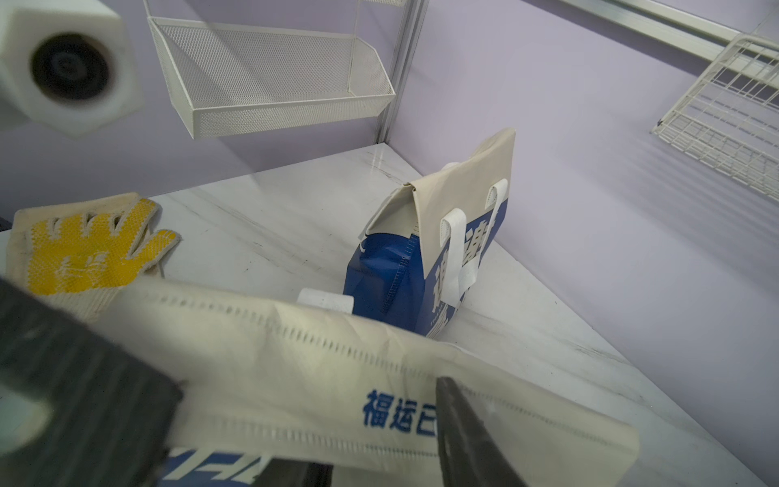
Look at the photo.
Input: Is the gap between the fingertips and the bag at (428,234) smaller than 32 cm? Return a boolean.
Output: True
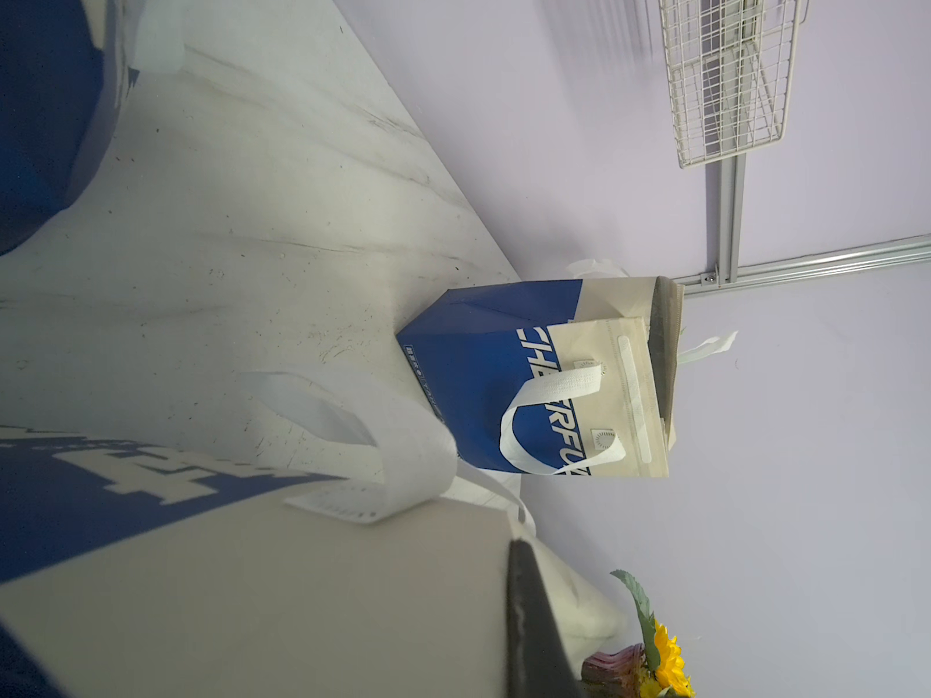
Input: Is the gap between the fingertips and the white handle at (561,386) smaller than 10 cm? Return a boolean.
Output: False
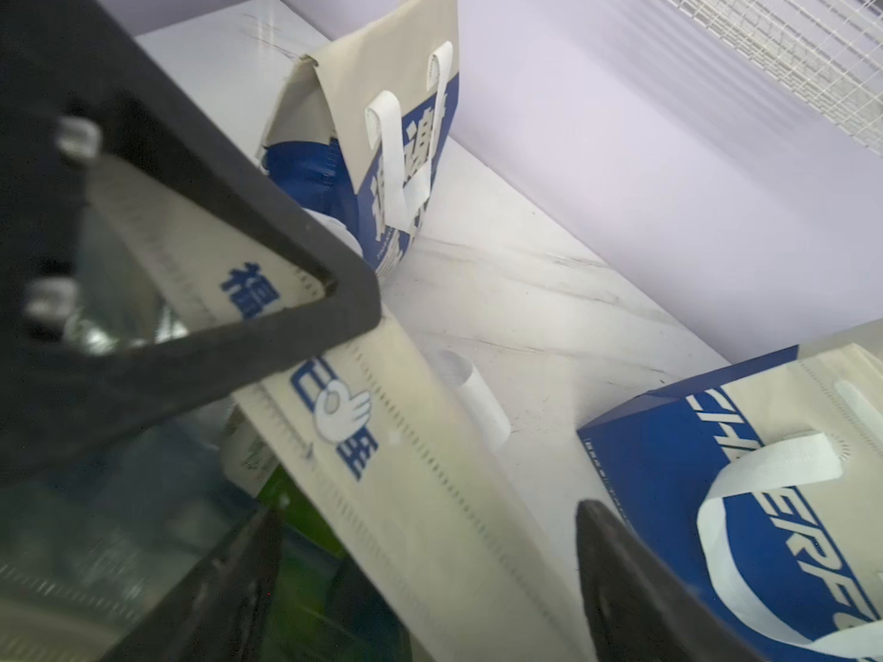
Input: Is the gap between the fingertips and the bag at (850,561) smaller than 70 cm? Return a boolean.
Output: True
